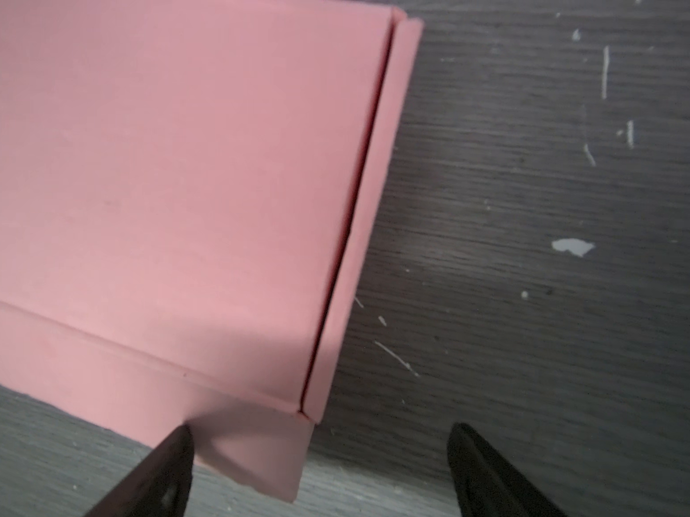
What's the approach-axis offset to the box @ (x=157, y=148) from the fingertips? 2.8cm
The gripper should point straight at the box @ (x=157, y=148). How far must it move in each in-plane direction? Left 4.5cm, up 7.8cm
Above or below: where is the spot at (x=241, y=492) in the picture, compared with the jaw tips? Below
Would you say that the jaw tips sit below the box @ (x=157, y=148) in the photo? Yes
